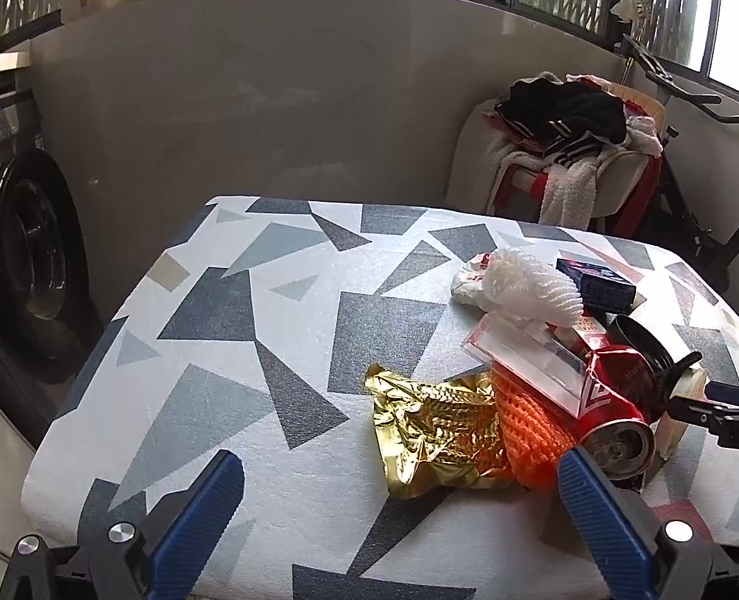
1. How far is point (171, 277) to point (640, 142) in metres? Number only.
1.244
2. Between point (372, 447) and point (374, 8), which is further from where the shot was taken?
point (374, 8)
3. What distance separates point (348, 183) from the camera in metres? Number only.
1.289
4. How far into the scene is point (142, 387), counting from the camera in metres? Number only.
0.316
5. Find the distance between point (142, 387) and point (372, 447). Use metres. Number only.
0.223
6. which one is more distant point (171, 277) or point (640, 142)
point (640, 142)
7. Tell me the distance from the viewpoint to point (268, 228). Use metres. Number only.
0.566
